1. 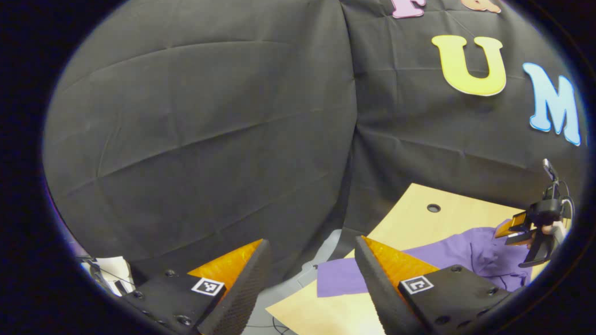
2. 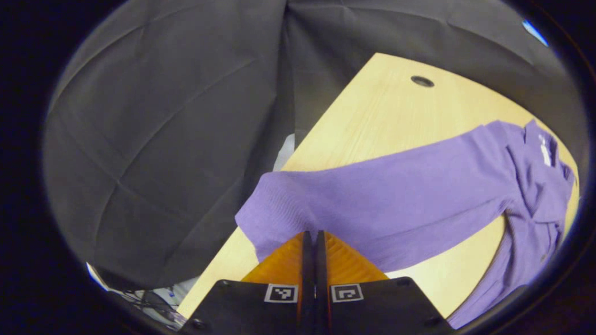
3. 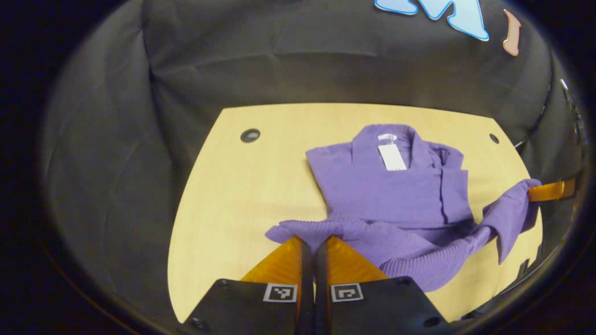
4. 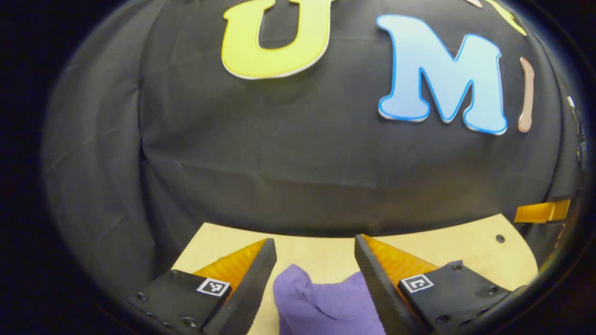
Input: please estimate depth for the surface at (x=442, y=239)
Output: The camera is 0.399 m from the surface at (x=442, y=239).
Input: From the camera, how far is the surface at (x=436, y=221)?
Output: Depth: 0.452 m.
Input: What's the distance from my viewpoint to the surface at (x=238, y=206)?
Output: Depth: 0.598 m.
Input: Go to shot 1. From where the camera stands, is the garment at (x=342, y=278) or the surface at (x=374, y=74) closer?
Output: That would be the garment at (x=342, y=278).
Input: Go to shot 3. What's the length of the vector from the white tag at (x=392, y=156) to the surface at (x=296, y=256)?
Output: About 0.378 m, straight-line.
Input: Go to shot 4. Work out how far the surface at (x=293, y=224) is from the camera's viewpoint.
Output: The camera is 0.555 m from the surface at (x=293, y=224).
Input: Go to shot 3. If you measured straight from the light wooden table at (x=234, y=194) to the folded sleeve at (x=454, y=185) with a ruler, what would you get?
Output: It's about 0.503 m.
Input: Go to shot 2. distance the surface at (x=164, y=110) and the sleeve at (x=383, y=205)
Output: Just about 0.598 m.
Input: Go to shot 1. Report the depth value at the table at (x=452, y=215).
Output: The camera is 0.497 m from the table at (x=452, y=215).
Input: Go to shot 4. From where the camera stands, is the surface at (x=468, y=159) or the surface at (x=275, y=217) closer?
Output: Going with the surface at (x=468, y=159).
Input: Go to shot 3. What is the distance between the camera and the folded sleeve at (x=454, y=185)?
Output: 0.296 m, roughly.
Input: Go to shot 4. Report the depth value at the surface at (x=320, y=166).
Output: That's 0.468 m.
